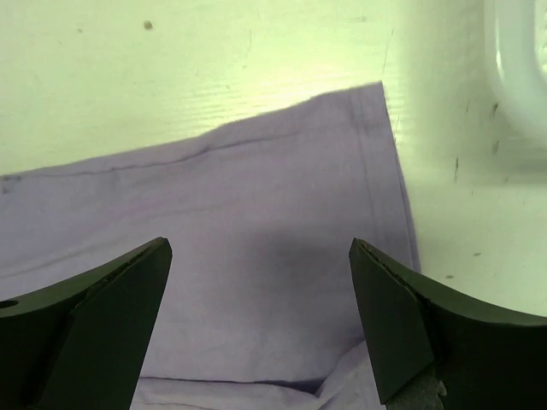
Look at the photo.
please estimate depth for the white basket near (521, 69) 7.5 inches
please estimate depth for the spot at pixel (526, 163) 7.8 inches
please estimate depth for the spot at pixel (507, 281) 8.3 inches
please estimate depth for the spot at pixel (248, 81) 8.8 inches
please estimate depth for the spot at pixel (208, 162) 9.3 inches
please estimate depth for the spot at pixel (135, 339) 4.4 inches
